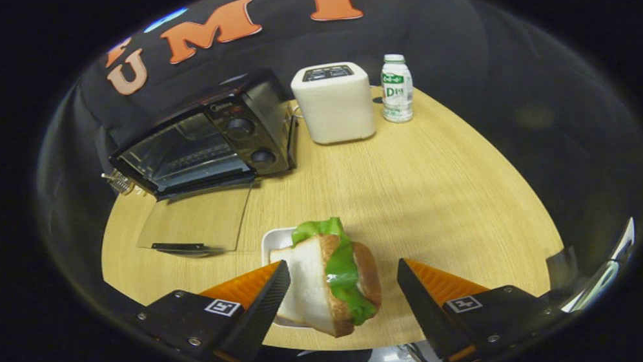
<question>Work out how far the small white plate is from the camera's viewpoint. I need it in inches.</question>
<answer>9.4</answer>
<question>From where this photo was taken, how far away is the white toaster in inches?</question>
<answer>12.0</answer>
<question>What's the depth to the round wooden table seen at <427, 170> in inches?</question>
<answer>11.4</answer>
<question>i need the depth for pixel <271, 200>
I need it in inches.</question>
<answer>12.9</answer>
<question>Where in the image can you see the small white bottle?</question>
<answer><396, 88></answer>
